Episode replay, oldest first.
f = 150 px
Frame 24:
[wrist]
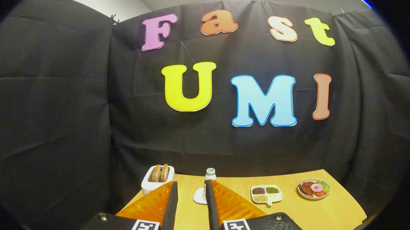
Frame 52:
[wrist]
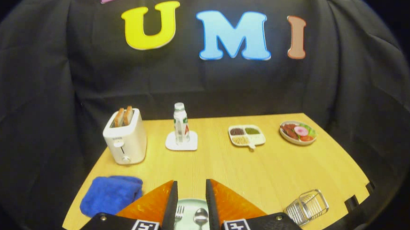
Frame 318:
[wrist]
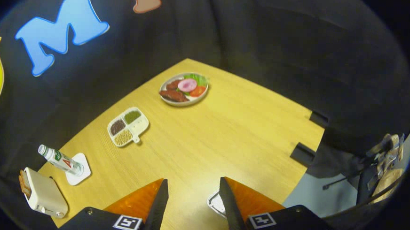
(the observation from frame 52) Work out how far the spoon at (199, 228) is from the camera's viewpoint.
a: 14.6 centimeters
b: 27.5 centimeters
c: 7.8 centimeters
b
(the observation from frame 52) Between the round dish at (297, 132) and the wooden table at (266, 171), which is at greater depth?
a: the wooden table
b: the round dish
b
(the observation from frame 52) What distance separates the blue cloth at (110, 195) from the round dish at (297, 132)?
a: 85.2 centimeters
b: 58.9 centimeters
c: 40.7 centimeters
a
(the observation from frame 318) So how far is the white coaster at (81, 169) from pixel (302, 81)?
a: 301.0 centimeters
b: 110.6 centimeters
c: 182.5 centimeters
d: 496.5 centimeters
b
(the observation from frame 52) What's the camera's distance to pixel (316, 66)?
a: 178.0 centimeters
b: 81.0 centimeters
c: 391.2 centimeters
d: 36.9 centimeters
b
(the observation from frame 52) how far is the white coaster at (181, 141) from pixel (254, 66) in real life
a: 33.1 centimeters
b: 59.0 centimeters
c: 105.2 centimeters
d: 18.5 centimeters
b
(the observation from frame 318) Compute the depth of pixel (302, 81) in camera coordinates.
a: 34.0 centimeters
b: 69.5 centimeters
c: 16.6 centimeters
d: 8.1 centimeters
b
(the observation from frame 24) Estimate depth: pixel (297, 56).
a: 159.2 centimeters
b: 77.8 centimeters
b
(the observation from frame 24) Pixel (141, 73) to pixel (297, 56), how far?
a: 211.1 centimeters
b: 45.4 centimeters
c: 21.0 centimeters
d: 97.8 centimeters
d
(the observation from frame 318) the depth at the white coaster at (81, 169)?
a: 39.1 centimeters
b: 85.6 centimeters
a
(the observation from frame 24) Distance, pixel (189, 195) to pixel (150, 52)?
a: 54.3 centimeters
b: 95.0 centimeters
b
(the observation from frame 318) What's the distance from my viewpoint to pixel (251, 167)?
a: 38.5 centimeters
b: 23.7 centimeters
a
